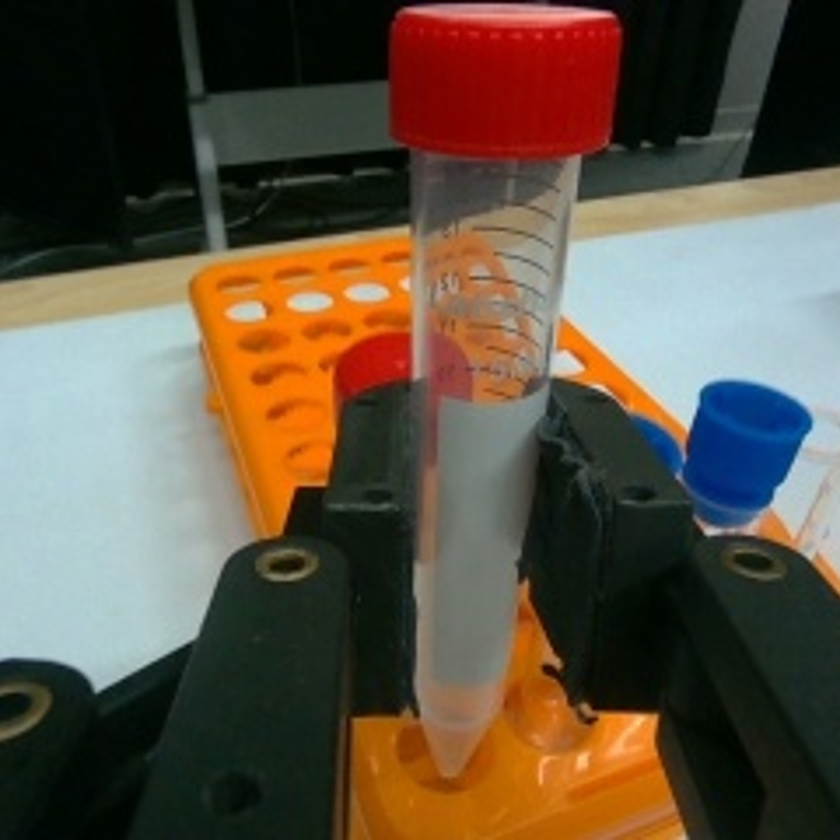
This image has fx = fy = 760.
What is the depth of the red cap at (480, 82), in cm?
7.1
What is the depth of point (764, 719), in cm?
5.5
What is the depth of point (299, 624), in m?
0.061
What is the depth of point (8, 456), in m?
0.282
